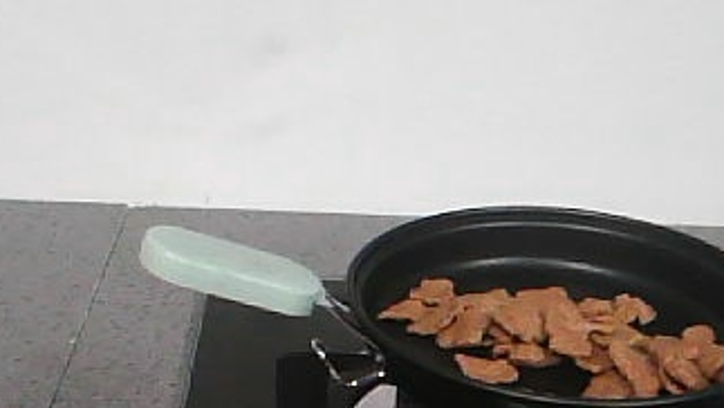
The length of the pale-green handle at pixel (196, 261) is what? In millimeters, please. 65 mm
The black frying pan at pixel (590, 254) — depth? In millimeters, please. 489 mm
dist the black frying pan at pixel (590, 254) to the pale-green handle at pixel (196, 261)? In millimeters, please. 199 mm
